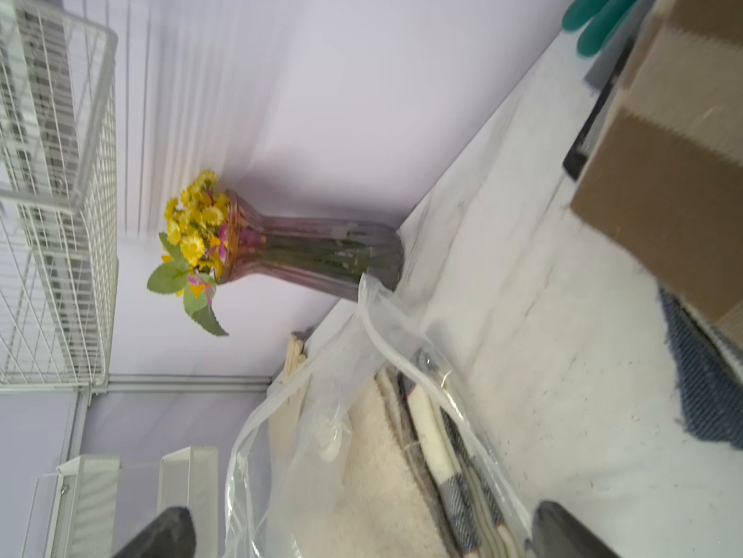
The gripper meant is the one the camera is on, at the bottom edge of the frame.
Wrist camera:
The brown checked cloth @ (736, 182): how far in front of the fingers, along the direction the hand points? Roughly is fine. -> Roughly 10 cm.
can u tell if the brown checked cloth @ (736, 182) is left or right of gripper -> Right.
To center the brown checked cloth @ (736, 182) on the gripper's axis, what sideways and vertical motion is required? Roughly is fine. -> 15 cm right, 7 cm up.
